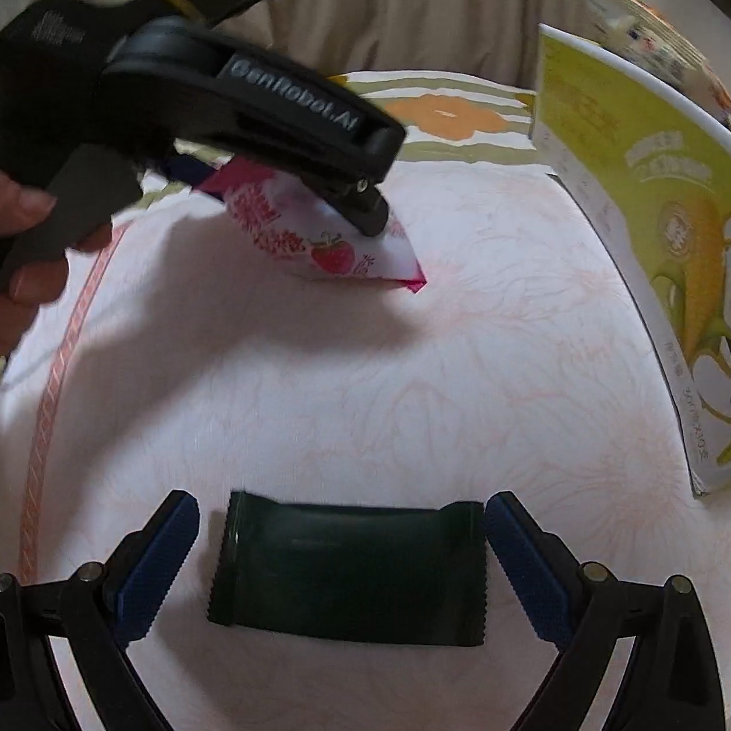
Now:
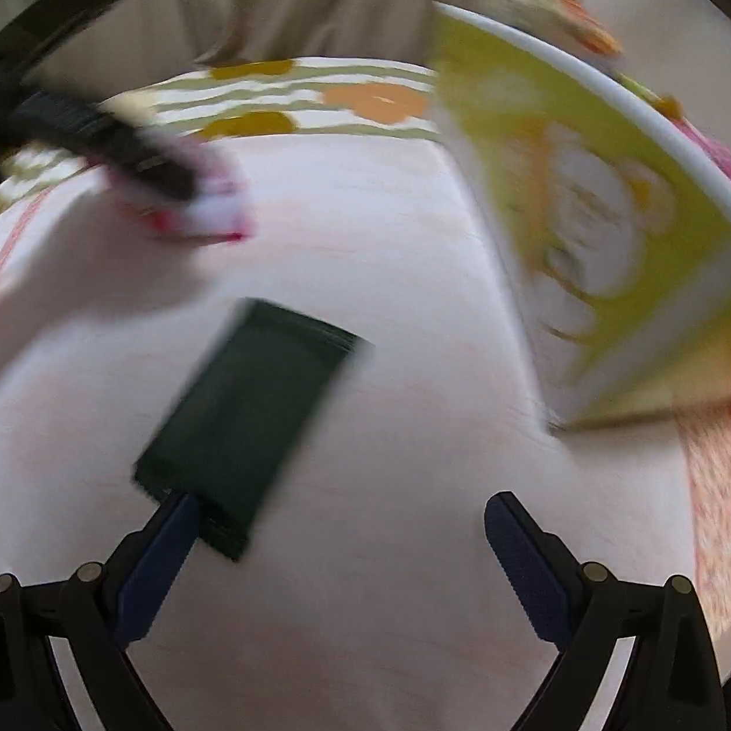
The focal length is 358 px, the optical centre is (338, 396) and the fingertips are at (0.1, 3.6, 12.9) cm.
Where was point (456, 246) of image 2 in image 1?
[611, 307]
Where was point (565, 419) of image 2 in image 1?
[708, 486]
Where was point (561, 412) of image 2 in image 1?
[705, 478]
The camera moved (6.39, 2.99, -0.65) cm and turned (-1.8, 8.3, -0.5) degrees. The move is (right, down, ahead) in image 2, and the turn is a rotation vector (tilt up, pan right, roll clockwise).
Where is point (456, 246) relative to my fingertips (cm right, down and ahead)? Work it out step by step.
Same point in image 1: (611, 307)
Lens distortion: too large to triangulate
Estimated depth: about 17.8 cm
Right of the camera: about 6.5 cm
Down from the camera: about -8.3 cm
Offset = (right, down, depth) - fingertips = (6.5, -8.3, 17.8) - (0.1, 3.6, 12.9) = (6.4, -11.9, 4.9) cm
Would the fingertips close on that exact spot? no
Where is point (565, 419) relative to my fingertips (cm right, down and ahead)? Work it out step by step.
Same point in image 1: (708, 486)
Lens distortion: too large to triangulate
Estimated depth: about 12.4 cm
Right of the camera: about 9.2 cm
Down from the camera: about 0.9 cm
Offset = (right, down, depth) - fingertips = (9.2, 0.9, 12.4) - (0.1, 3.6, 12.9) = (9.1, -2.7, -0.5) cm
Would the fingertips close on that exact spot? no
